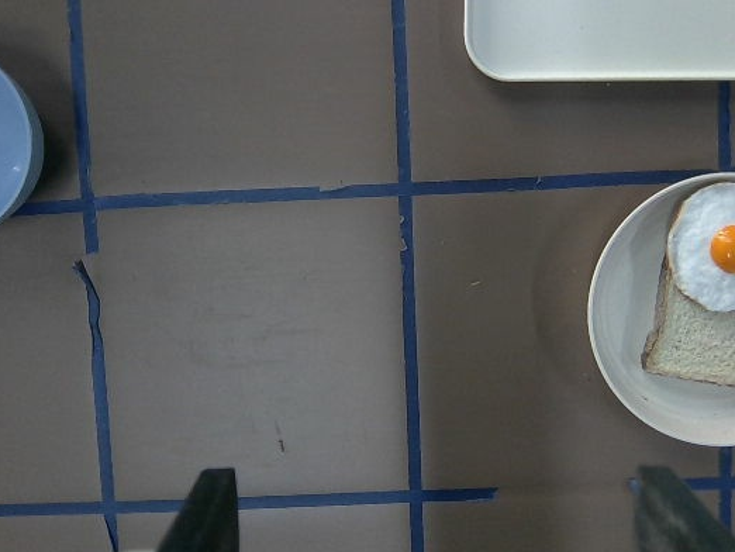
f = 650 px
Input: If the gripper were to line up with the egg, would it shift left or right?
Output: Pretty sure it's right.
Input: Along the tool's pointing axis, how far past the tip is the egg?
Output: About 0.302m, forward only.
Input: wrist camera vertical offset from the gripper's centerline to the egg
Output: Shift 0.033m up to line up.
